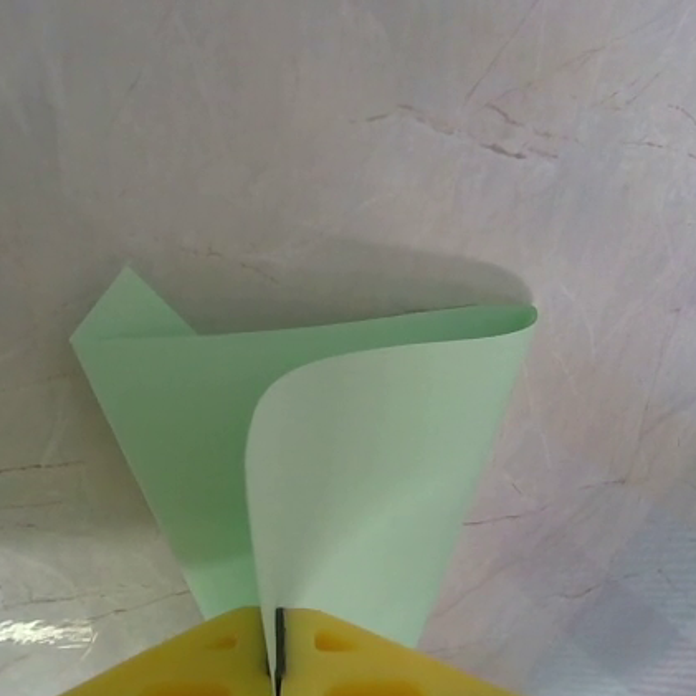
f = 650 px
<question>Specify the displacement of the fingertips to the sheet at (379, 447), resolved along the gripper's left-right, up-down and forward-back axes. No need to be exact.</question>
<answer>19 millimeters right, 12 millimeters up and 36 millimeters forward</answer>
